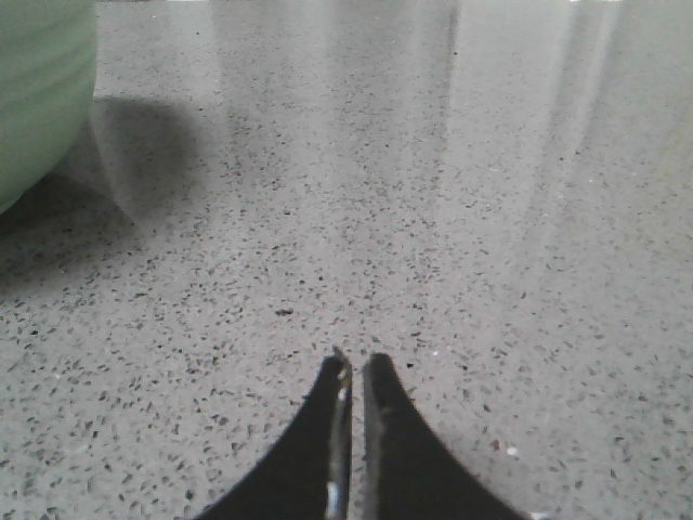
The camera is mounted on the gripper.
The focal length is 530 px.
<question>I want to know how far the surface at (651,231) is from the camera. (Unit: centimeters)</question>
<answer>23.2 centimeters</answer>
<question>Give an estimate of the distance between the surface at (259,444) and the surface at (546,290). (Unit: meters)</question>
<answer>0.119 meters</answer>
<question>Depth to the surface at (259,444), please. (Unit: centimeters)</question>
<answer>14.8 centimeters</answer>
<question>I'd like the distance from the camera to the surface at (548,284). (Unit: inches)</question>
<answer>8.0 inches</answer>
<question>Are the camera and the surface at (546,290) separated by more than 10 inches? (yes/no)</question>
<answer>no</answer>
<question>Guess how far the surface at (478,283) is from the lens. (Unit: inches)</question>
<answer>8.0 inches</answer>
